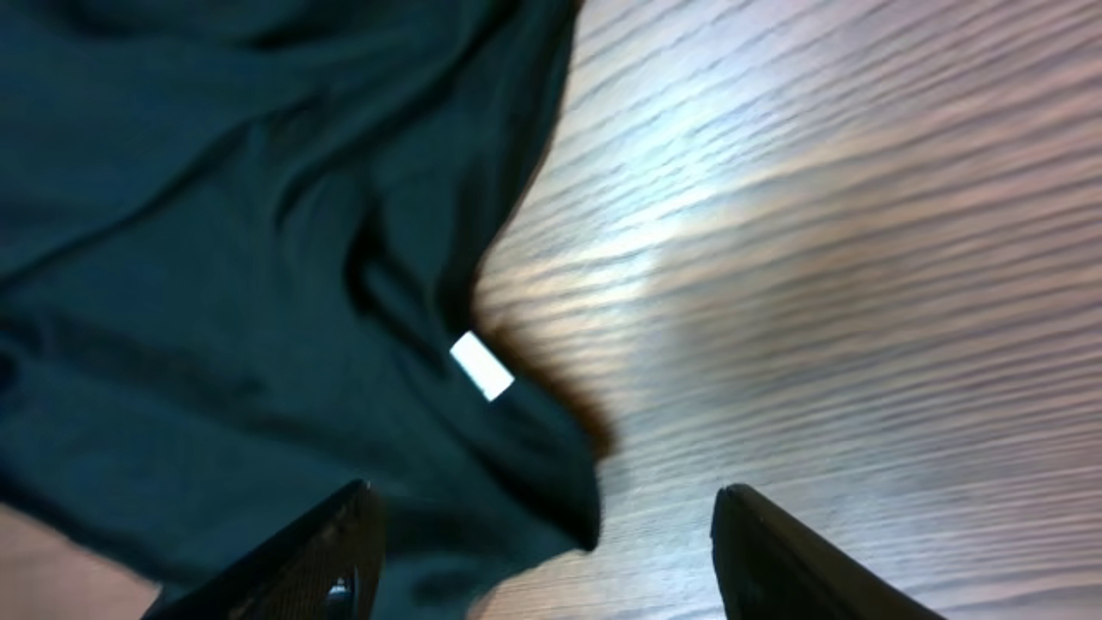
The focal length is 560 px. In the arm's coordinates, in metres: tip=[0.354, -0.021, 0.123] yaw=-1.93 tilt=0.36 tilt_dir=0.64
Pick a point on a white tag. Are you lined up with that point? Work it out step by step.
White tag: at (484, 369)
Where the gripper would land: (651, 322)
Gap right in the image ≈ -0.068 m
Gap up in the image ≈ -0.026 m
Image right, in the arm's axes = (cos(yaw), sin(yaw)) = (cos(-1.93), sin(-1.93)) = (-0.352, -0.936)
Image up, in the arm's axes = (-sin(yaw), cos(yaw)) = (0.936, -0.352)
Move = gap right * image right + gap up * image up = -0.068 * (-0.352, -0.936) + (-0.026) * (0.936, -0.352) = (0.000, 0.073) m
New position = tip + move = (0.354, -0.021) + (0.000, 0.073) = (0.354, 0.052) m
Length of the move = sqrt(0.000^2 + 0.073^2) = 0.073 m
Lined up (within 0.02 m)? 0.073 >= 0.02, so no
